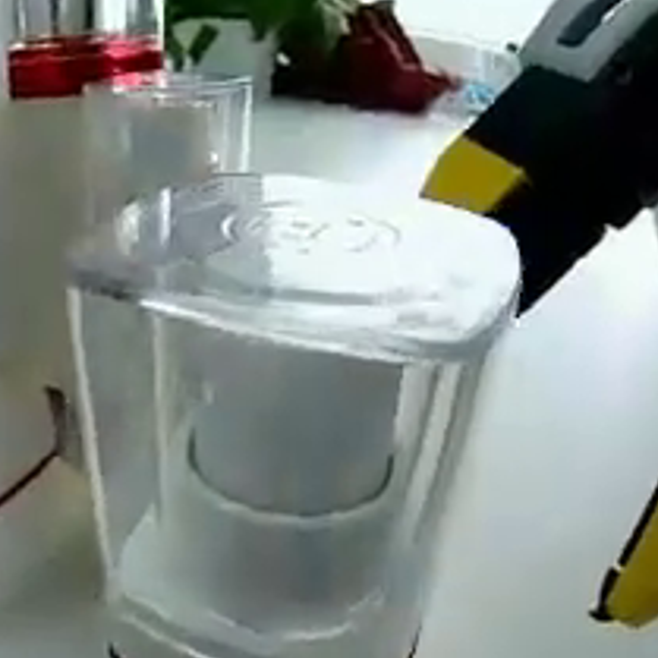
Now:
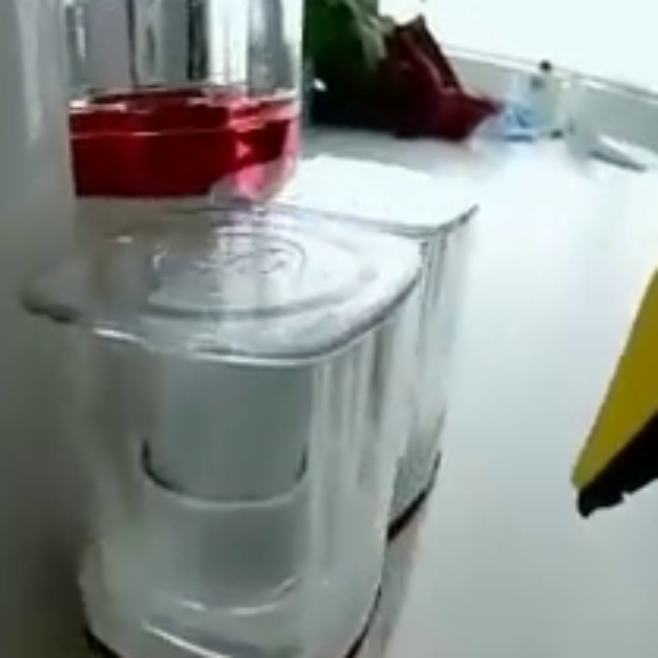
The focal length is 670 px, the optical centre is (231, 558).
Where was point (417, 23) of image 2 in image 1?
[381, 4]
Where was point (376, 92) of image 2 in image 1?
[335, 67]
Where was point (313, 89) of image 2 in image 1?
[275, 63]
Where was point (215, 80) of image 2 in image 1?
[105, 31]
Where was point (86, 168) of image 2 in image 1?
[22, 84]
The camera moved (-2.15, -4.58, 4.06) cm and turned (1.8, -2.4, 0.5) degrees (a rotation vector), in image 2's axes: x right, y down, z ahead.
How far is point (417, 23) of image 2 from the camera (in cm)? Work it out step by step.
Match in image 1: (381, 4)
Lens distortion: too large to triangulate
Estimated depth ~ 72.3 cm
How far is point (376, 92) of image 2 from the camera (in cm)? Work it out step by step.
Match in image 1: (335, 67)
Lens distortion: too large to triangulate
Estimated depth ~ 76.3 cm
